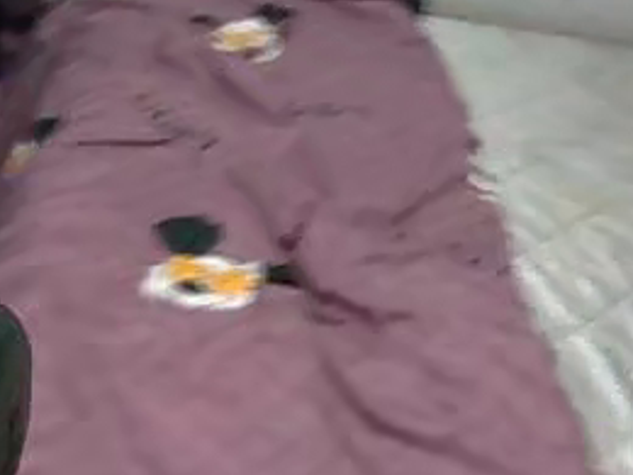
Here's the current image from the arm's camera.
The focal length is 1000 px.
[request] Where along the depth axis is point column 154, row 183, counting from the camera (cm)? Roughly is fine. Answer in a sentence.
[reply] The range from the camera to point column 154, row 183 is 85 cm.
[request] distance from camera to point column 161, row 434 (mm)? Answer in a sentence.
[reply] In camera coordinates, point column 161, row 434 has a depth of 595 mm.
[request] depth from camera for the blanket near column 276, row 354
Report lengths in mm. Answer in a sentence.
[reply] From the lens, the blanket near column 276, row 354 is about 681 mm away.
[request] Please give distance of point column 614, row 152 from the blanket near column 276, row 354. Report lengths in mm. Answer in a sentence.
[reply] The direct distance between point column 614, row 152 and the blanket near column 276, row 354 works out to 622 mm.
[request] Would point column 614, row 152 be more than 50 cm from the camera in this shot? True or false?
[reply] True
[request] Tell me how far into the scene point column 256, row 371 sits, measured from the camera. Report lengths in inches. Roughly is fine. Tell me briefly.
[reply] Point column 256, row 371 is at a depth of 26 in.
